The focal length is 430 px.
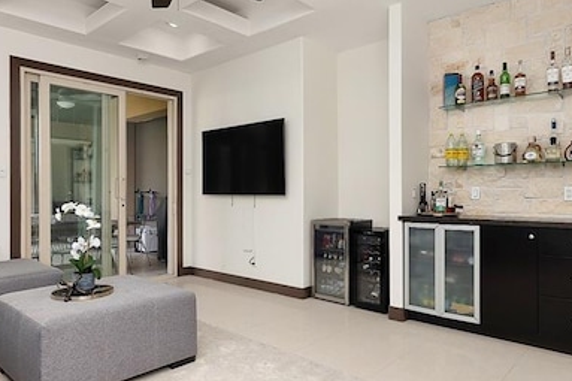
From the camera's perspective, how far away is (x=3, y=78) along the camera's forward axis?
436 centimetres

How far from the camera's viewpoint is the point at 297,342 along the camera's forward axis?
10.6 ft

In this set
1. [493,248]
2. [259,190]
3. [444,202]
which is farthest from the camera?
[259,190]

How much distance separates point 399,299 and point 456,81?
2052 millimetres

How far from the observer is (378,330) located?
3525mm

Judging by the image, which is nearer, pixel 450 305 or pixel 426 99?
pixel 450 305

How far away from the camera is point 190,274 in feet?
19.3

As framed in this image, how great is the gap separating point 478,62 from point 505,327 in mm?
2316

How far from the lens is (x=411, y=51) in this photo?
3.94 m

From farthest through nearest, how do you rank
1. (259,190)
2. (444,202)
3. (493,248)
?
(259,190) → (444,202) → (493,248)

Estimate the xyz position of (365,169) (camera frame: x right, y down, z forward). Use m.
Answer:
(0.90, -0.23, 4.85)

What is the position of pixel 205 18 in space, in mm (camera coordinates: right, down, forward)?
(-790, -1688, 4262)

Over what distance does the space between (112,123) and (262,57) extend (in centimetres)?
198

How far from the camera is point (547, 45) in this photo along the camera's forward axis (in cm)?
354

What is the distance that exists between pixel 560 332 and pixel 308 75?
3.28 m

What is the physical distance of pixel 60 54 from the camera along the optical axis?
4748 millimetres

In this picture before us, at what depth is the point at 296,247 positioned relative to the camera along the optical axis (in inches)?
183

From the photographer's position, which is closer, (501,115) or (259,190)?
(501,115)

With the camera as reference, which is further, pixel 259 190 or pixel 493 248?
pixel 259 190

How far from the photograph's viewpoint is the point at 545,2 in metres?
3.54

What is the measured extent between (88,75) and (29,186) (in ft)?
4.62

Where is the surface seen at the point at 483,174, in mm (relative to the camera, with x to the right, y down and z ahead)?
(1782, -146, 3861)

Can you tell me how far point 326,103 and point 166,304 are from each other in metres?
3.04
